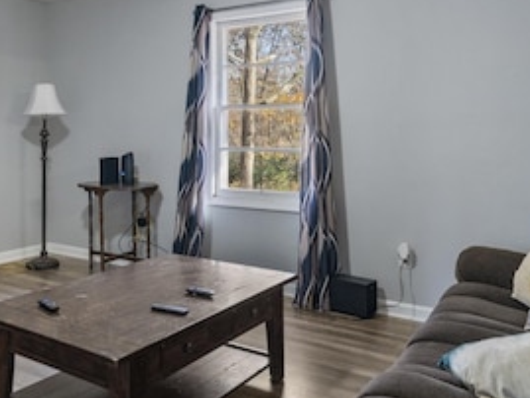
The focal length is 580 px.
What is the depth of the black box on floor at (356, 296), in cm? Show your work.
Edges: (329, 296), (378, 296)
Real size ≈ 30.6 cm
Size in pixels = 378 - 329 = 49 px
Depth = focal length * real size / size in pixels = 580 * 30.6 / 49 = 362.2 cm
